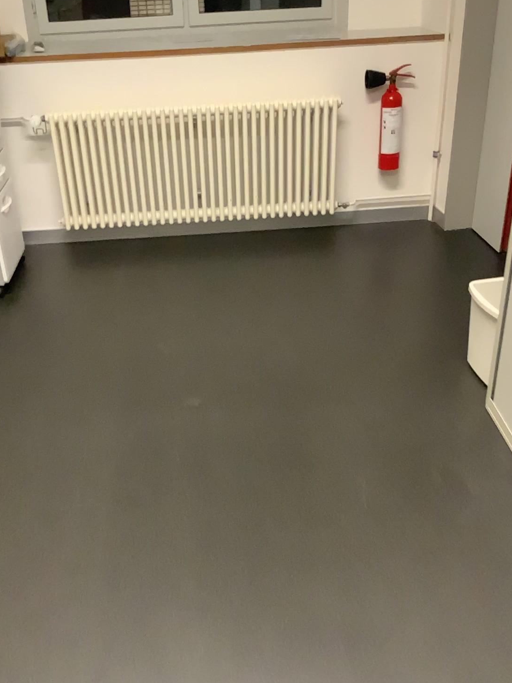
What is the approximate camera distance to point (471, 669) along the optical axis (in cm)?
164

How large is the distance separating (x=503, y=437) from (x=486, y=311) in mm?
414

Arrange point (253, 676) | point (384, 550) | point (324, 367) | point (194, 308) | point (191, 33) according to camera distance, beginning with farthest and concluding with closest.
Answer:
point (191, 33)
point (194, 308)
point (324, 367)
point (384, 550)
point (253, 676)

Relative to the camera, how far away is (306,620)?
1.76m

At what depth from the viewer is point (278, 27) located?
14.5ft

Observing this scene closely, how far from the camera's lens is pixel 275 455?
2.33 meters

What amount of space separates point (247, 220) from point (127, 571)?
2.61 meters

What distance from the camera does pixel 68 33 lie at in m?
4.32

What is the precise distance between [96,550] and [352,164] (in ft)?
9.29

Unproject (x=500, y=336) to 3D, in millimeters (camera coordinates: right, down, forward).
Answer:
(761, -17, 2367)

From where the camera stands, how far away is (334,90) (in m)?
3.97

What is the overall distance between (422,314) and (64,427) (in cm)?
158

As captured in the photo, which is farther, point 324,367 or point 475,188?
point 475,188

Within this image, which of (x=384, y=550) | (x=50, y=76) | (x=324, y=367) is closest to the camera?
(x=384, y=550)

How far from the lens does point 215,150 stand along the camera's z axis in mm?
3928

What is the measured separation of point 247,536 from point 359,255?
7.03ft

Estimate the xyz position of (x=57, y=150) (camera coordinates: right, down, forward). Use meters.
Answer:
(-1.03, -0.99, 3.84)

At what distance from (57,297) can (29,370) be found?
0.70m

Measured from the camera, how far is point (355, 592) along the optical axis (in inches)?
72.2

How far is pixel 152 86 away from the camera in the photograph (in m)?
3.86

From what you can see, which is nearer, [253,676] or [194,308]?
[253,676]

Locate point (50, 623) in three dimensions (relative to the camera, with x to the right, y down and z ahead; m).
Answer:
(-0.49, 0.67, 1.75)
